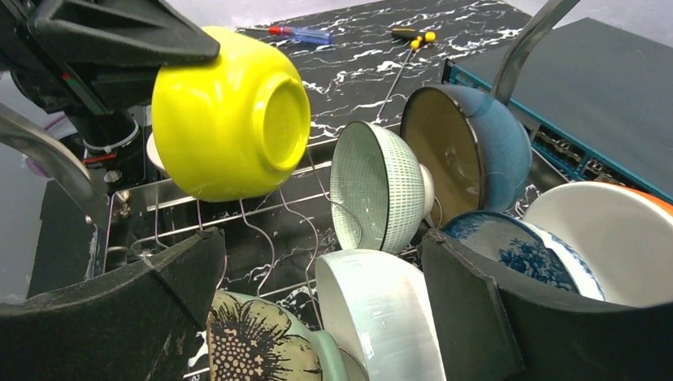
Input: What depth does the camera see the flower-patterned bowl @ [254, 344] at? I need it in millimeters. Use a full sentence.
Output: The flower-patterned bowl @ [254, 344] sits 155 millimeters from the camera.
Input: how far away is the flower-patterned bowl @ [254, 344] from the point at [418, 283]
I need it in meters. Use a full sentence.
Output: Between the point at [418, 283] and the flower-patterned bowl @ [254, 344], the distance is 0.080 meters.
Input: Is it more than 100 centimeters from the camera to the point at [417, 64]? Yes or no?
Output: no
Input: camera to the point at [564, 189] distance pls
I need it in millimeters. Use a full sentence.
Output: Seen from the camera, the point at [564, 189] lies at a depth of 222 millimeters.
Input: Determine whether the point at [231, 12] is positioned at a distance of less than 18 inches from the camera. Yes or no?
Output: no
